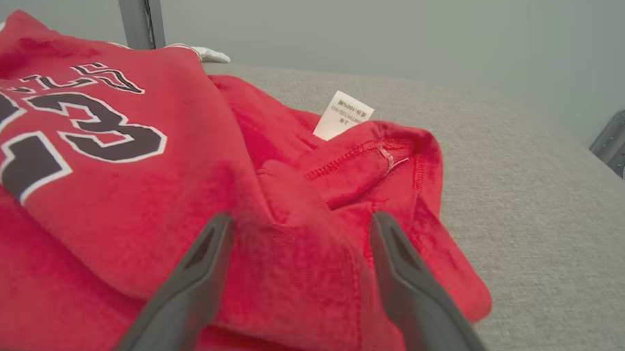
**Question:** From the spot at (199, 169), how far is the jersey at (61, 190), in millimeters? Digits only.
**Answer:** 48

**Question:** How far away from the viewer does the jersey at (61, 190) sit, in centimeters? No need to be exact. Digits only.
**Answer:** 12

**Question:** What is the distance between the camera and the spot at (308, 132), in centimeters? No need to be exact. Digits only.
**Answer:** 20

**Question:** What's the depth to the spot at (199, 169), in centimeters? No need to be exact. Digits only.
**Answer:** 13

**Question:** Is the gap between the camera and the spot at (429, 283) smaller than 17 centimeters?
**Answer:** Yes.

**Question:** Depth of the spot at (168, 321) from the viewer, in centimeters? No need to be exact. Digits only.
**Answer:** 7

